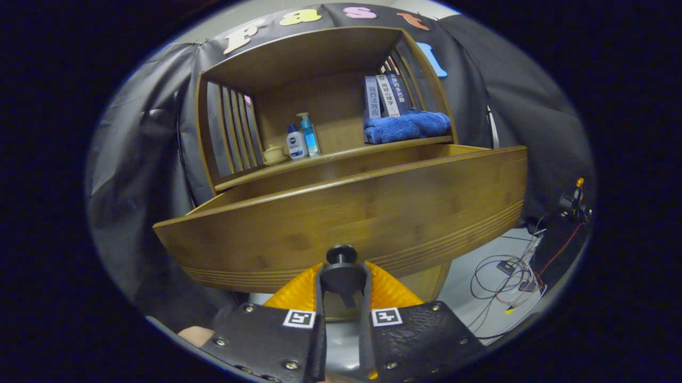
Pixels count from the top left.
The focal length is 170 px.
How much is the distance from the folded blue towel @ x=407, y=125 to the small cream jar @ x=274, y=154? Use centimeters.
44.6 cm.
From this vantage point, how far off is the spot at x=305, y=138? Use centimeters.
56.3 cm.
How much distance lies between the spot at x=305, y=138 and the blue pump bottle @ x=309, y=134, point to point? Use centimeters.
2.0 cm.
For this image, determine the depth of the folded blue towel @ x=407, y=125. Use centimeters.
28.7 cm.
